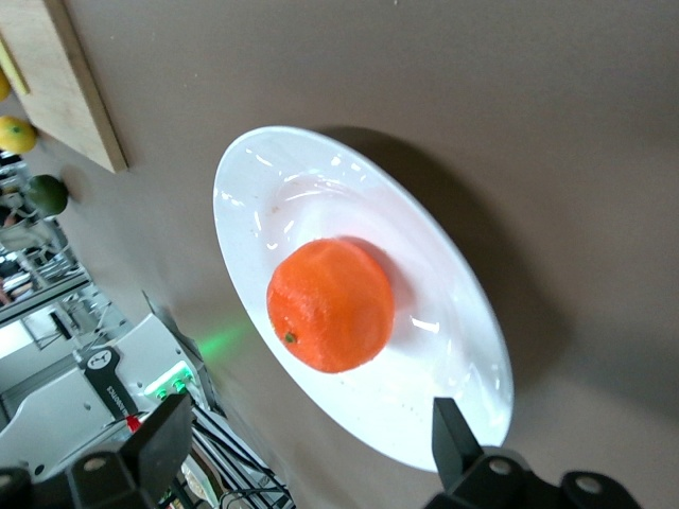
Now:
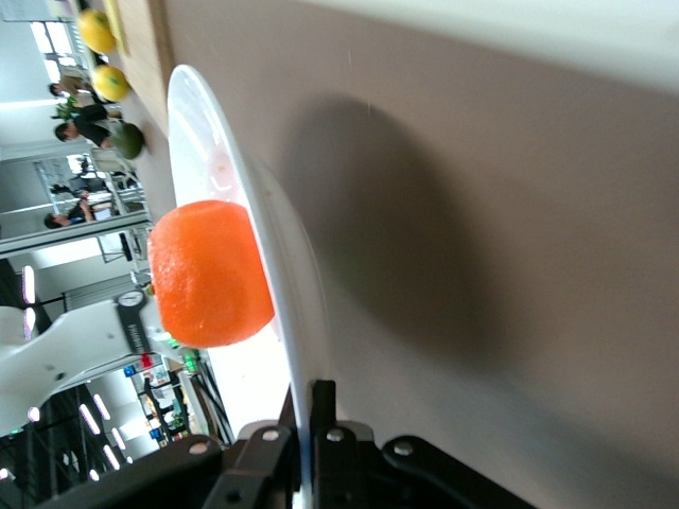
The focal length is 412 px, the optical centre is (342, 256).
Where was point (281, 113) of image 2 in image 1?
[266, 65]
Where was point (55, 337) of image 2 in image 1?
[24, 424]
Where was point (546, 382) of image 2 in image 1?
out of view
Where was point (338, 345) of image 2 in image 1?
hidden
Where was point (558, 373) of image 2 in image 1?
out of view
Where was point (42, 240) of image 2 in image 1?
out of view
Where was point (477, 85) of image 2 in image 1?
out of view
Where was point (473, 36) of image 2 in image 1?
out of view
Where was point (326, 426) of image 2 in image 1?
on the gripper
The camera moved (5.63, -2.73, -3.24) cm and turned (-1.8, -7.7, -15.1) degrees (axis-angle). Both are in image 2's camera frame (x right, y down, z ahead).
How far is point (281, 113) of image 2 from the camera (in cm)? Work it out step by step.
Same point in image 1: (266, 65)
Lens distortion: small
Without the rotation = (266, 65) rotated by (1.8, 7.7, 15.1) degrees = (375, 45)
Disparity in x = 375 - 281 = 94 px
Pixels from centre = 375 - 342 = 33 px
Depth = (focal length * move right - pixels from centre * move ahead) / disparity = (412 * 5.63 - 33 * (-3.24)) / 94 = (2319.56 - (-106.92)) / 94 = 2426.48 / 94 = 25.8 cm
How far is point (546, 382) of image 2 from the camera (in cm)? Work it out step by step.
Same point in image 1: out of view, so can't triangulate
Estimated depth ≈ 13.8 cm
